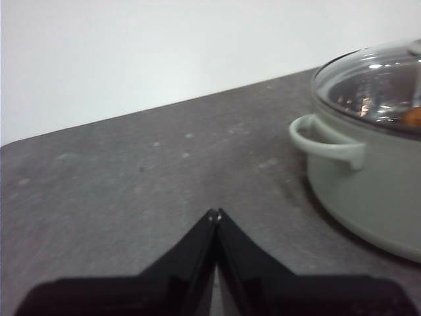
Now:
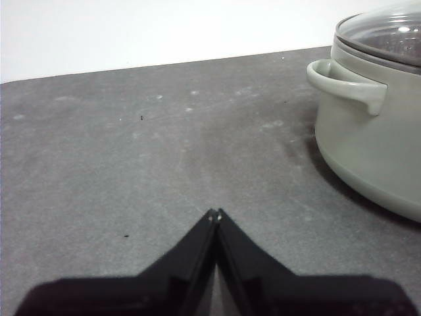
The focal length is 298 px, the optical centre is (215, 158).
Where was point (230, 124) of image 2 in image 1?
[227, 167]
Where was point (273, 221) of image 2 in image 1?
hidden
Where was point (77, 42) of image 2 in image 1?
[72, 97]
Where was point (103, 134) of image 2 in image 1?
[107, 192]
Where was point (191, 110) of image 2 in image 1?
[188, 155]
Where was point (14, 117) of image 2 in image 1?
[20, 182]
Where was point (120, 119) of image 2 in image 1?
[122, 173]
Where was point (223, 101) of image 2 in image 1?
[217, 142]
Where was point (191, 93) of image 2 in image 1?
[186, 136]
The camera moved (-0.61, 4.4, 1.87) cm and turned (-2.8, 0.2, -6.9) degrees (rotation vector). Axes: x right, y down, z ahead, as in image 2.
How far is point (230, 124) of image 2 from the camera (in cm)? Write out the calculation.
Match in image 1: (227, 167)
Lens distortion: small
With the camera's turn undone = (227, 167) rotated by (2.8, -0.2, 6.9) degrees = (226, 154)
Shift in y = 154 - 124 = 30 px
Pixels from centre = 154 - 158 = -4 px
Depth = (focal length × move down - pixels from centre × move ahead) / shift = (298 × 4.4 - (-4) × 1.87) / 30 = (1311.2 - (-7.48)) / 30 = 1318.68 / 30 = 44.0 cm
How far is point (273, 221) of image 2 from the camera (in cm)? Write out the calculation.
Match in image 1: hidden, so can't triangulate
Depth by eye ≈ 27.7 cm
